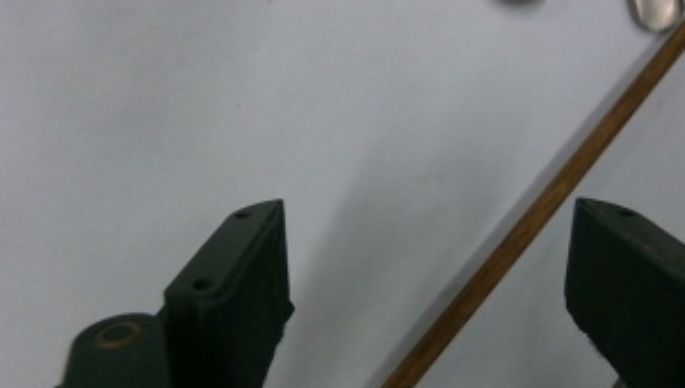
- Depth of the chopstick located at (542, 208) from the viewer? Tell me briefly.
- Somewhere near 13.1 cm.
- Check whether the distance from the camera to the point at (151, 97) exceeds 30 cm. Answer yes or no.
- no
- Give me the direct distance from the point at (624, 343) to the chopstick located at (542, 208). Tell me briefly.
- About 5.8 cm apart.
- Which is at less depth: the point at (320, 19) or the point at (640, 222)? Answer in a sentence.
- The point at (640, 222) is closer to the camera.
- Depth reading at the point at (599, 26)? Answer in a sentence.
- It's about 12.5 cm away.
